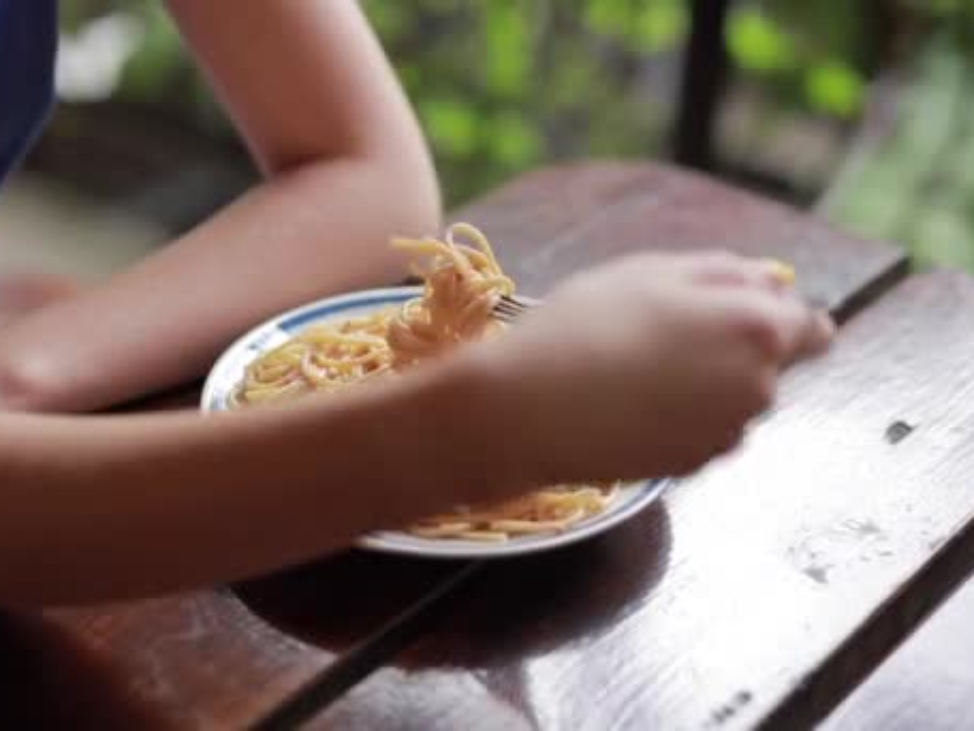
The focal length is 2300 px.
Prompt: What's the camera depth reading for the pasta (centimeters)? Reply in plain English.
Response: From the viewpoint of this photo, the pasta is 110.4 cm away.

